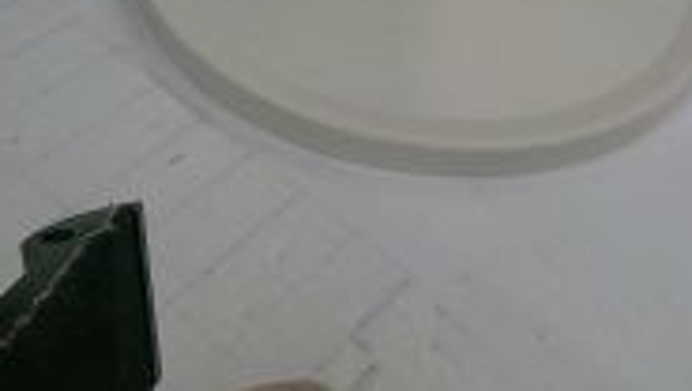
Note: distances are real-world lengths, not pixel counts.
Give me the direct distance from point x=272, y=77 to point x=569, y=110.
86 mm
What distance separates point x=660, y=95 from point x=671, y=295?
64 mm
Does point x=671, y=295 sit beyond the 300 mm mark from the camera?
no
